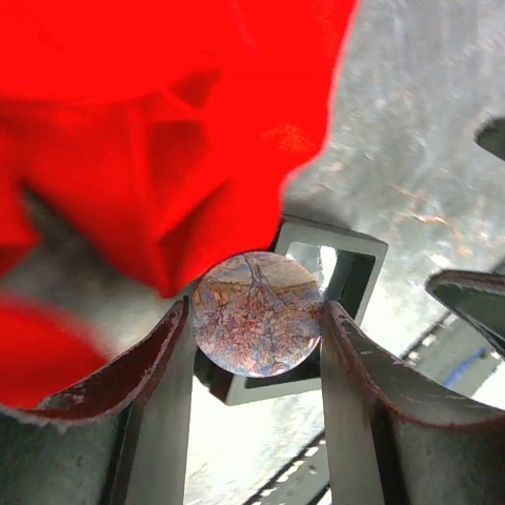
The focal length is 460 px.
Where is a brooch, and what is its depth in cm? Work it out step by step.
Pixel: (257, 314)
Opposite edges: (253, 378), (258, 252)
Apparent size = sqrt((258 - 253)^2 + (378 - 252)^2) = 126 px
True size ≈ 4.1 cm
Depth = focal length * true size / apparent size = 460 * 4.1 / 126 = 15.0 cm
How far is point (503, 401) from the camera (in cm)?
44.9
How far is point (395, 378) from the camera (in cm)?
8.5
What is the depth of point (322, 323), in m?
0.13
